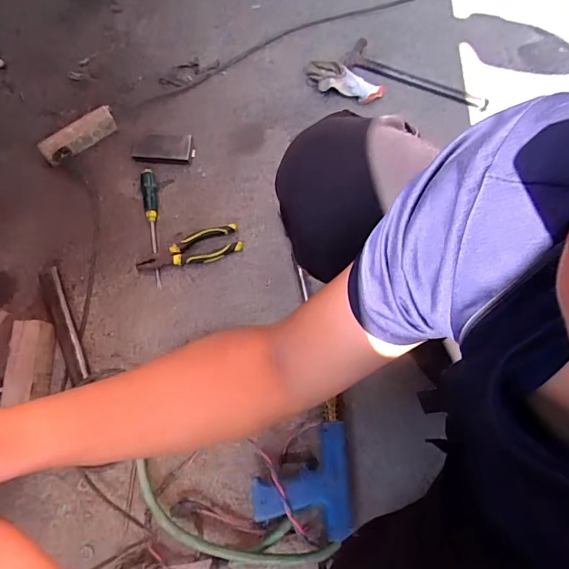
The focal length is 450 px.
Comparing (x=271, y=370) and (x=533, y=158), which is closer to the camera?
(x=533, y=158)

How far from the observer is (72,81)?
0.97 m

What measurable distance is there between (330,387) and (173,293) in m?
0.50

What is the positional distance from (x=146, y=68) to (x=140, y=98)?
3.09 inches

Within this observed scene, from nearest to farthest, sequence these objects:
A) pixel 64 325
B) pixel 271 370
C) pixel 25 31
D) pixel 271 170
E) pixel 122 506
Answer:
pixel 271 370, pixel 122 506, pixel 64 325, pixel 271 170, pixel 25 31

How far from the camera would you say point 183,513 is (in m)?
0.71

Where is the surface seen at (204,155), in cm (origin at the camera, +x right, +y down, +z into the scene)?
(-16.0, -26.0, 89.7)

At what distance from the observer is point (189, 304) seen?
81.8 centimetres

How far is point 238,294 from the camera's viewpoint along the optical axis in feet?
2.71

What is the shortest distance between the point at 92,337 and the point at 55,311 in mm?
83

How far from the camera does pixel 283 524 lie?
695 mm

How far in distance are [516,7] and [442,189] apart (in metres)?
1.00

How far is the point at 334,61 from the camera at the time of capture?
36.84 inches

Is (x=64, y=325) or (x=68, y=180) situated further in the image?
(x=68, y=180)

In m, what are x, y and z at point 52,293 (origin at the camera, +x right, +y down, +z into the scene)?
(-0.424, 0.017, 0.817)

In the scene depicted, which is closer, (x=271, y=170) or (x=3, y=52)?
(x=271, y=170)

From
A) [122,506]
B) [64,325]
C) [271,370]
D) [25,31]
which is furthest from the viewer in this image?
[25,31]

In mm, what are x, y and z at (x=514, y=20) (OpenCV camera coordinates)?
(511, -587, 993)

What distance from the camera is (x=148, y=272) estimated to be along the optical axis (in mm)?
827

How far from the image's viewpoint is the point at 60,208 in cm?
88.8

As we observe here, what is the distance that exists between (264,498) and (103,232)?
56.3cm

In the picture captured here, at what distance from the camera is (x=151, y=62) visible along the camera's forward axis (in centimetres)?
96.9

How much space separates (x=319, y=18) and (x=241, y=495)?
3.196 feet
